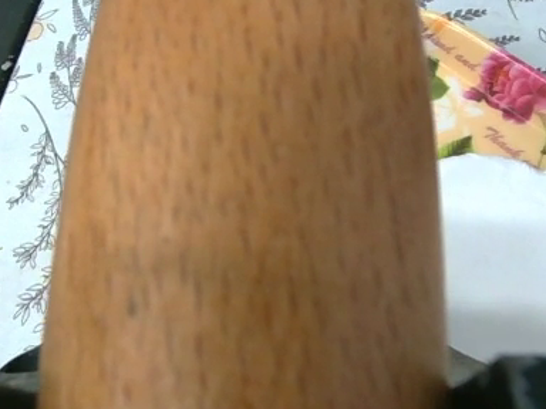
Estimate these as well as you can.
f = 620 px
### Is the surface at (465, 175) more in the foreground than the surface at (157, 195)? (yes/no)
no

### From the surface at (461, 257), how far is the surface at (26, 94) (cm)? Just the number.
19.0

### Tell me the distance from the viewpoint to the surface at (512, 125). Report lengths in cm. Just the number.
22.9

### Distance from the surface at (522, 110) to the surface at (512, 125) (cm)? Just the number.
0.7

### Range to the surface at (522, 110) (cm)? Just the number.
22.9

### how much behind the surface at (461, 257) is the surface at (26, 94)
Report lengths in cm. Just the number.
5.6

